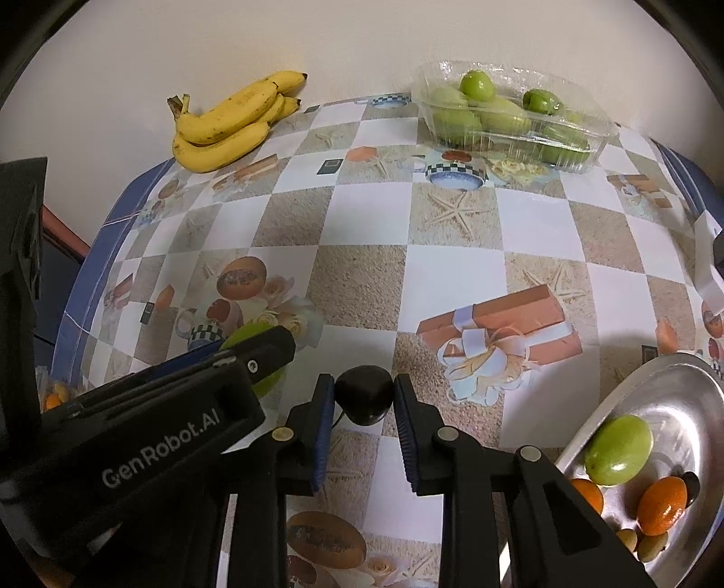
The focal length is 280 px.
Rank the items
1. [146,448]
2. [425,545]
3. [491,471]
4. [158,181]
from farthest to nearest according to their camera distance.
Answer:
[158,181]
[425,545]
[491,471]
[146,448]

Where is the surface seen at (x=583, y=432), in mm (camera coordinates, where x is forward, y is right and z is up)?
(88, 102, -56)

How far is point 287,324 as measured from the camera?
0.182 meters

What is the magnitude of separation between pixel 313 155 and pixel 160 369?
0.793 ft

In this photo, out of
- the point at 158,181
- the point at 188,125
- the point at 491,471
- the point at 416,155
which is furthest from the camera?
the point at 158,181

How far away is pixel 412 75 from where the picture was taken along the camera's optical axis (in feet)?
0.829

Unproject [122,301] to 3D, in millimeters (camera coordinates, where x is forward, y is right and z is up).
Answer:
(259, -305, 12)

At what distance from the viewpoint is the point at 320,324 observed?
0.579 feet

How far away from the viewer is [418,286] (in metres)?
0.169

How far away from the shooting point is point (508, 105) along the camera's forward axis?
0.175 meters

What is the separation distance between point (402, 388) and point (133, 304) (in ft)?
1.049

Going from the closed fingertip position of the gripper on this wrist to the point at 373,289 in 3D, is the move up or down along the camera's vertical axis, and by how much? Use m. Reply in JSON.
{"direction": "up", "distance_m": 0.050}

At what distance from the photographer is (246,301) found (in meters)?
0.200

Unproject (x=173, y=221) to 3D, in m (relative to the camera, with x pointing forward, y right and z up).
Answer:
(0.281, -0.237, 0.113)

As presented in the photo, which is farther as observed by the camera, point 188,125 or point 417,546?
point 188,125

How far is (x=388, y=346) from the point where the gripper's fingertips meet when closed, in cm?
3.8

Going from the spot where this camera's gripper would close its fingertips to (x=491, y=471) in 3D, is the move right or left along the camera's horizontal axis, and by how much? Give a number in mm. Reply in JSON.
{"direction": "right", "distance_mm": 36}

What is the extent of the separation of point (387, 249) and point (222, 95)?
1.284 ft

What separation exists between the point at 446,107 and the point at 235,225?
21.3 cm

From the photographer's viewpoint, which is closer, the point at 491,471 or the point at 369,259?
the point at 491,471

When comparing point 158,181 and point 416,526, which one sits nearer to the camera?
point 416,526

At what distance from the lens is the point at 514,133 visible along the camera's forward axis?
0.550 feet

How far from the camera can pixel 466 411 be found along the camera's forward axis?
0.444 feet

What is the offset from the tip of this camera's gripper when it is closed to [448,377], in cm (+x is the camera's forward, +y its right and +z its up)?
(1.6, 4.7, 0.0)

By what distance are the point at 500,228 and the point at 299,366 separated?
0.164 m

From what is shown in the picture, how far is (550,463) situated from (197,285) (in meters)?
0.270

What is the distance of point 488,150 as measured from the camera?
0.201 metres
